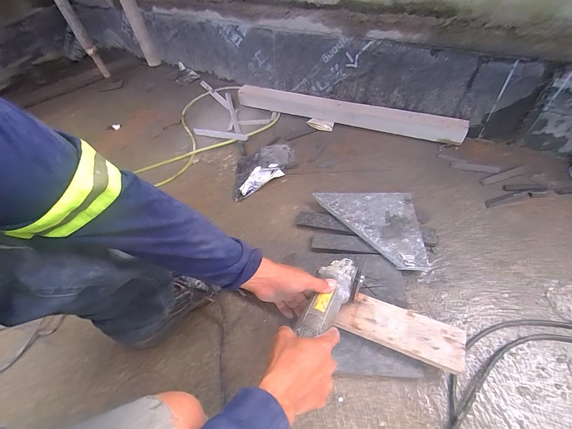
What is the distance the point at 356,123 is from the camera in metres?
1.006

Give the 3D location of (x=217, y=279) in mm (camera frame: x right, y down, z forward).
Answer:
(-104, 99, 416)

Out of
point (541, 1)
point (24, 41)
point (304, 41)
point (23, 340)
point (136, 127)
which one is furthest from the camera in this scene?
point (24, 41)

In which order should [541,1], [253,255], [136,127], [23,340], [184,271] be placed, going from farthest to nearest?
[136,127]
[541,1]
[23,340]
[253,255]
[184,271]

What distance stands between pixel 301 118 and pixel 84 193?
0.933 meters

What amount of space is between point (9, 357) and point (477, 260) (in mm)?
1096

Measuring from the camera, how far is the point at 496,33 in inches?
29.81

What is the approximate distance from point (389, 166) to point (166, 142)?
0.878m

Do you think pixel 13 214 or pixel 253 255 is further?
pixel 253 255

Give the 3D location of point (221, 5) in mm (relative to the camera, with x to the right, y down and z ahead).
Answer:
(-258, -835, 1087)

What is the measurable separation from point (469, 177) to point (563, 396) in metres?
0.562

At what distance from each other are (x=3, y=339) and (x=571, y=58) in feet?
5.048

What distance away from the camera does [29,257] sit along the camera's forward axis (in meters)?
0.278

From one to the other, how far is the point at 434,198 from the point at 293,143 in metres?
0.506

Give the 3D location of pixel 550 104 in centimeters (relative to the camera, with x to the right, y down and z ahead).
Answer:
(75.7, -31.4, 77.9)

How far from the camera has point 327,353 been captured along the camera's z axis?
0.390 meters

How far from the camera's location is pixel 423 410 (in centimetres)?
48.8

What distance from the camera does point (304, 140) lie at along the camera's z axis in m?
1.015

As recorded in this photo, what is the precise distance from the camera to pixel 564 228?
27.34 inches

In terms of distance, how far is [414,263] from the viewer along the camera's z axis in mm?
630

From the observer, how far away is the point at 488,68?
79.6cm

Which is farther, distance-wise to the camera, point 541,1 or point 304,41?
point 304,41

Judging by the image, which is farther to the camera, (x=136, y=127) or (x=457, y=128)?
(x=136, y=127)
